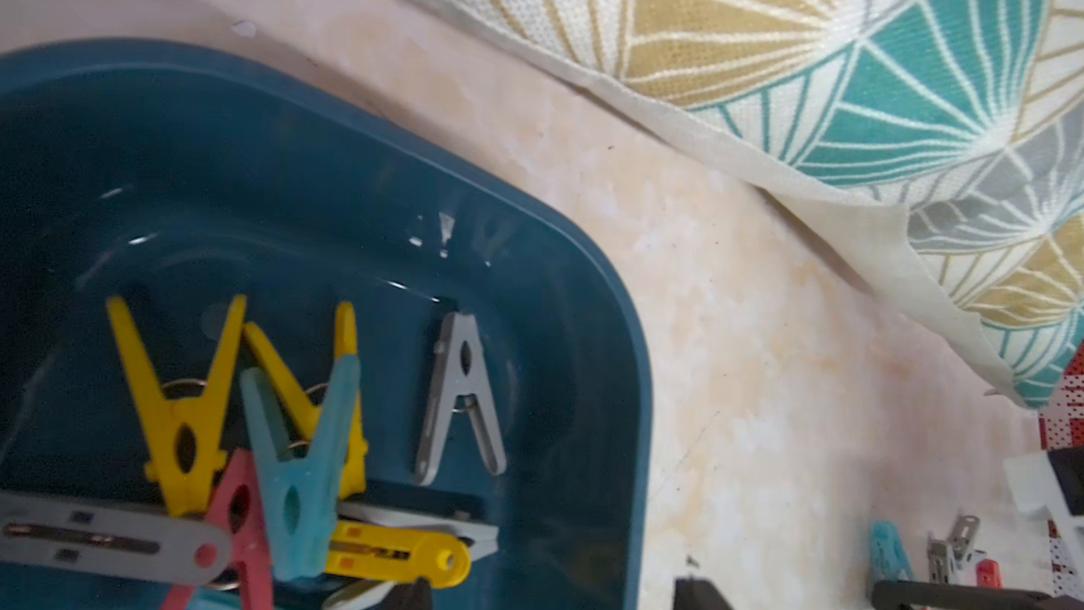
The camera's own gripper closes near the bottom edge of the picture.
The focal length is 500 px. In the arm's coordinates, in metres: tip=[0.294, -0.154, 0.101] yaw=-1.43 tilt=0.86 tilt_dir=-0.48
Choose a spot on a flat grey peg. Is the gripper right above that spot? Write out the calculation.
Flat grey peg: pixel (85, 535)
Spot straight below the gripper: (435, 550)
Gap right in the image ≈ -0.078 m
Gap up in the image ≈ 0.009 m
Image right, in the arm's axes = (cos(yaw), sin(yaw)) = (cos(-1.43), sin(-1.43)) = (0.140, -0.990)
Image up, in the arm's axes = (-sin(yaw), cos(yaw)) = (0.990, 0.140)
Move = gap right × image right + gap up × image up = -0.078 × (0.140, -0.990) + 0.009 × (0.990, 0.140) = (-0.002, 0.078) m
Goal = tip + move = (0.294, -0.154) + (-0.002, 0.078) = (0.292, -0.076) m
Distance to move = √((-0.002)² + 0.078²) = 0.078 m
Lined up (within 0.02 m)? 0.078 ≥ 0.02, so no
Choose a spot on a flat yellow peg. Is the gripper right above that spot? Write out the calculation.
Flat yellow peg: pixel (396, 556)
Spot straight below the gripper: (435, 550)
Gap right in the image ≈ -0.008 m
Gap up in the image ≈ -0.003 m
Image right, in the arm's axes = (cos(yaw), sin(yaw)) = (cos(-1.43), sin(-1.43)) = (0.140, -0.990)
Image up, in the arm's axes = (-sin(yaw), cos(yaw)) = (0.990, 0.140)
Move = gap right × image right + gap up × image up = -0.008 × (0.140, -0.990) + (-0.003) × (0.990, 0.140) = (-0.004, 0.007) m
Goal = tip + move = (0.294, -0.154) + (-0.004, 0.007) = (0.290, -0.147) m
Distance to move = √((-0.004)² + 0.007²) = 0.008 m
Lined up (within 0.02 m)? 0.008 < 0.02, so yes
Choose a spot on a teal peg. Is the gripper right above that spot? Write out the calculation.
Teal peg: pixel (302, 472)
Spot straight below the gripper: (435, 550)
Gap right in the image ≈ -0.035 m
Gap up in the image ≈ 0.021 m
Image right, in the arm's axes = (cos(yaw), sin(yaw)) = (cos(-1.43), sin(-1.43)) = (0.140, -0.990)
Image up, in the arm's axes = (-sin(yaw), cos(yaw)) = (0.990, 0.140)
Move = gap right × image right + gap up × image up = -0.035 × (0.140, -0.990) + 0.021 × (0.990, 0.140) = (0.016, 0.038) m
Goal = tip + move = (0.294, -0.154) + (0.016, 0.038) = (0.310, -0.116) m
Distance to move = √(0.016² + 0.038²) = 0.041 m
Lined up (within 0.02 m)? 0.041 ≥ 0.02, so no
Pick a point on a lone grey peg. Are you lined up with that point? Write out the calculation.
Lone grey peg: pixel (462, 402)
Spot straight below the gripper: (435, 550)
Gap right in the image ≈ 0.019 m
Gap up in the image ≈ 0.041 m
Image right, in the arm's axes = (cos(yaw), sin(yaw)) = (cos(-1.43), sin(-1.43)) = (0.140, -0.990)
Image up, in the arm's axes = (-sin(yaw), cos(yaw)) = (0.990, 0.140)
Move = gap right × image right + gap up × image up = 0.019 × (0.140, -0.990) + 0.041 × (0.990, 0.140) = (0.043, -0.013) m
Goal = tip + move = (0.294, -0.154) + (0.043, -0.013) = (0.337, -0.167) m
Distance to move = √(0.043² + (-0.013)²) = 0.045 m
Lined up (within 0.02 m)? 0.045 ≥ 0.02, so no
